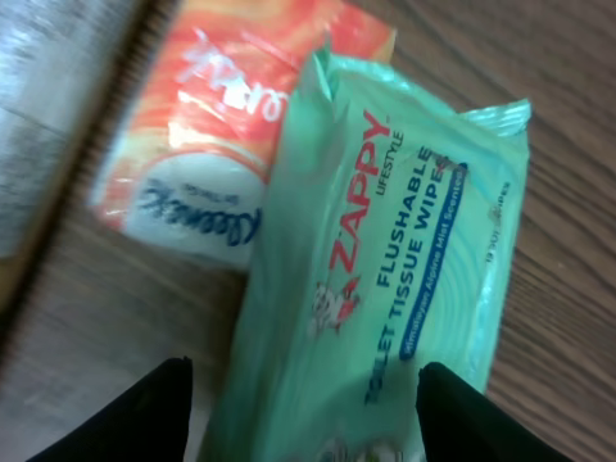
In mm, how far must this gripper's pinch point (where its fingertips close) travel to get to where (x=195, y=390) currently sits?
45

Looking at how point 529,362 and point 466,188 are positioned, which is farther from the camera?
point 529,362

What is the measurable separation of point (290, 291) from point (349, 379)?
2.4cm

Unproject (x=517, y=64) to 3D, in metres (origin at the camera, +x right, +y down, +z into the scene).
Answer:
(0.070, -0.055, 0.137)

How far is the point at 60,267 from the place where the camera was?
0.384 ft

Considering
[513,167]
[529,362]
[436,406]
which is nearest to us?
[436,406]

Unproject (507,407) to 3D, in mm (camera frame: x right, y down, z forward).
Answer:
(65, 58, 136)

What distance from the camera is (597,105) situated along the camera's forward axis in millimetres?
141

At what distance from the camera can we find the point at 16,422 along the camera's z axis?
0.115 meters

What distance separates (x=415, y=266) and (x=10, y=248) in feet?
0.315

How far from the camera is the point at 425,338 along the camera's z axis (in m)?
0.100

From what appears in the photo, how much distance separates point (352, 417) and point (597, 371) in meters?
0.100

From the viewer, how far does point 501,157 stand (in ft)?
0.357

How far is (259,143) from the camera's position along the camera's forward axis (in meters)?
0.097

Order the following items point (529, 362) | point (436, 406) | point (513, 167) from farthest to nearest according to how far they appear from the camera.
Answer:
point (529, 362) → point (513, 167) → point (436, 406)

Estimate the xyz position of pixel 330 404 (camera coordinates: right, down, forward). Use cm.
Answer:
(0.5, 3.8, 9.1)

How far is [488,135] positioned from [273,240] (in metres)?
0.063

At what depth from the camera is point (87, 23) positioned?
0.315 ft

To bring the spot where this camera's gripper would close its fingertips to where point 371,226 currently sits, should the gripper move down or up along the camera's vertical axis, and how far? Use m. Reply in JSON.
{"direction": "up", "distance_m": 0.035}

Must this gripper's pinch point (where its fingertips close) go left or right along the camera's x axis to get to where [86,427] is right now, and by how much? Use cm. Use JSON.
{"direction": "left", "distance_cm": 3.4}

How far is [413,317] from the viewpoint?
98mm

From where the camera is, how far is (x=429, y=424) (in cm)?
8.6

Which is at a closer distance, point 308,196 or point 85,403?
point 308,196

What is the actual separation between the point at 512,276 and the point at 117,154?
0.122 m

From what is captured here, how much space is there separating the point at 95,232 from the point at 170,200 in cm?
3.8

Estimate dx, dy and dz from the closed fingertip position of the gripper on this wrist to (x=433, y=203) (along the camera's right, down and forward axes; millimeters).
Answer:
(29, -41, 1)

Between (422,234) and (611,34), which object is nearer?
(422,234)
